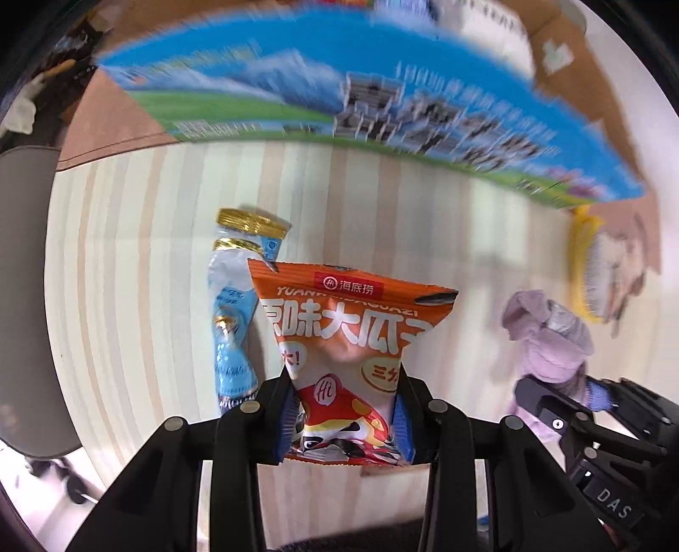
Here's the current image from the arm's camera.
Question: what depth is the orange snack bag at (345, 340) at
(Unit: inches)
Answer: 3 in

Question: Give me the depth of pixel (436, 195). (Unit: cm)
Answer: 17 cm

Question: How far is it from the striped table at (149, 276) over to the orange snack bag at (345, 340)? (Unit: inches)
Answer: 6 in

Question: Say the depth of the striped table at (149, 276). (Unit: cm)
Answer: 15 cm

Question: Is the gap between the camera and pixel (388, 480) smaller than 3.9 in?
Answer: no

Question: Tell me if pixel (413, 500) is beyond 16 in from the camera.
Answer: no

